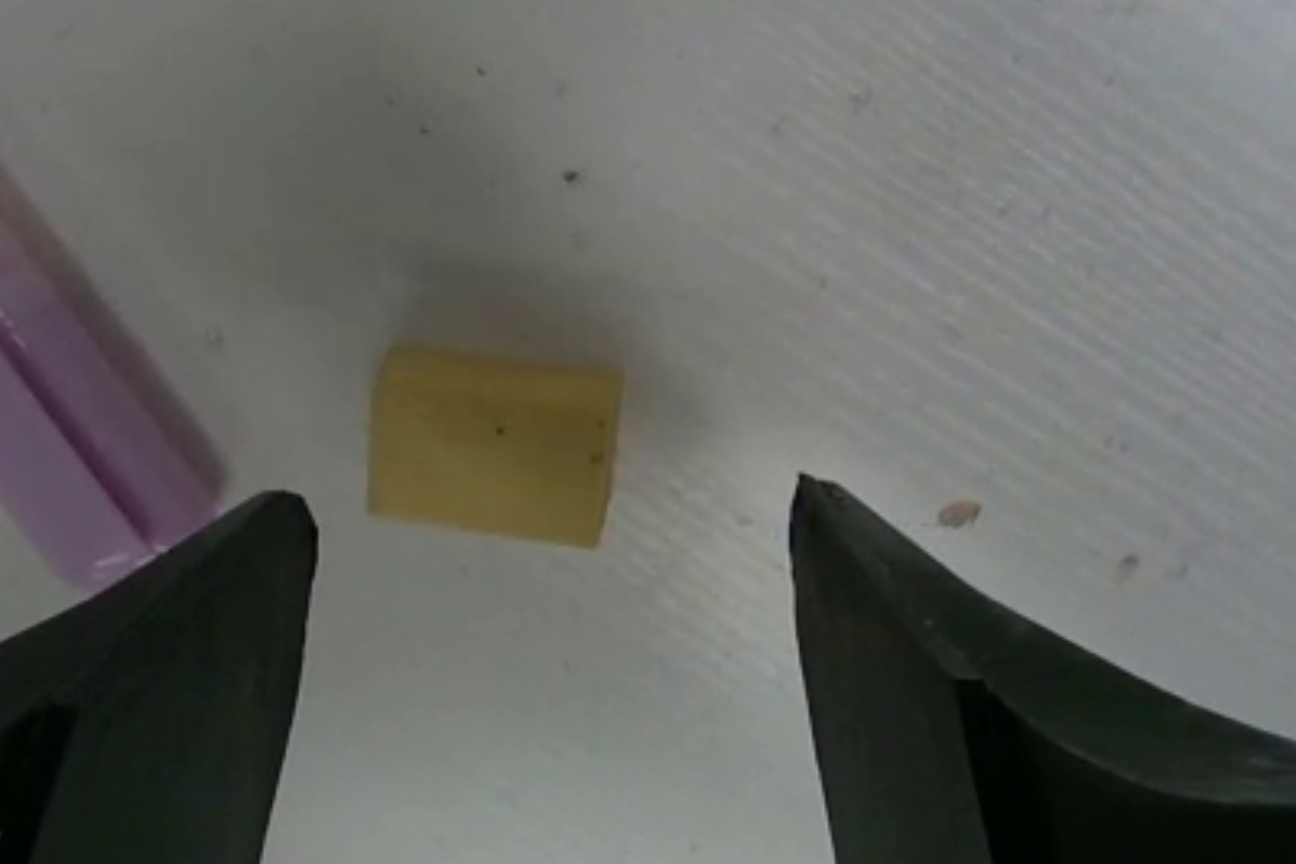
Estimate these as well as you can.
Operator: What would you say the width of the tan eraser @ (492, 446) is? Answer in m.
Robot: 0.032 m
